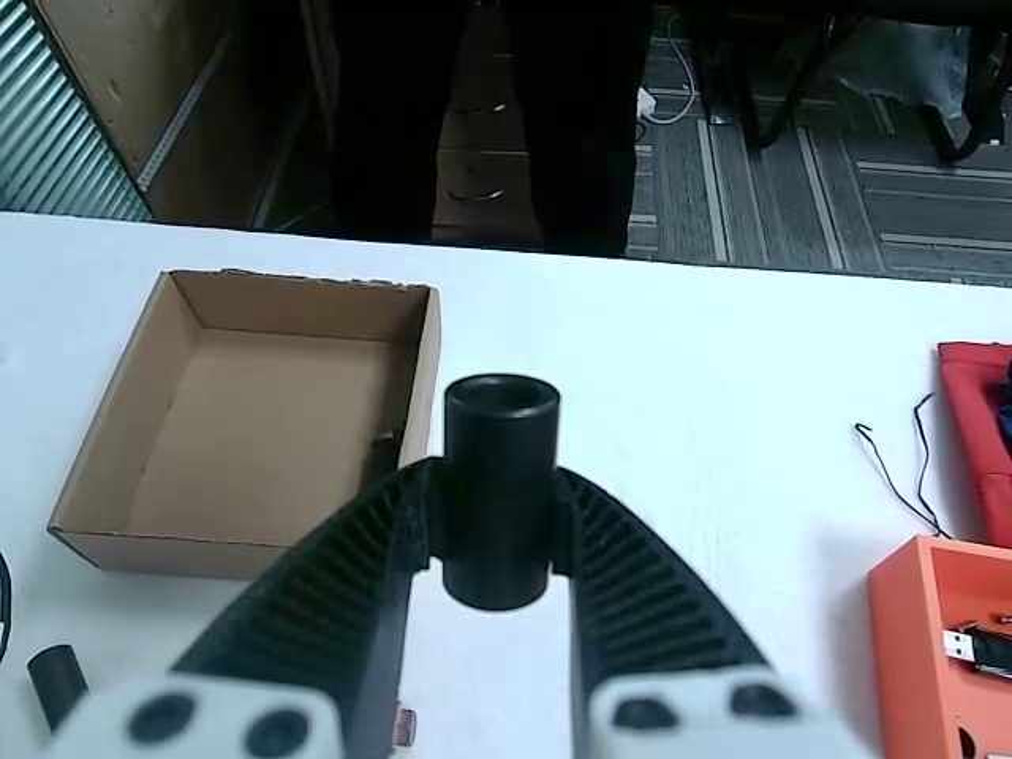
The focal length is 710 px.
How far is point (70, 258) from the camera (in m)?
0.46
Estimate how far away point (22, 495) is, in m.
0.36
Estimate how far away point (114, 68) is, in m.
1.06
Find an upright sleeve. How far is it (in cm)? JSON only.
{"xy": [500, 451], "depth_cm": 12.9}
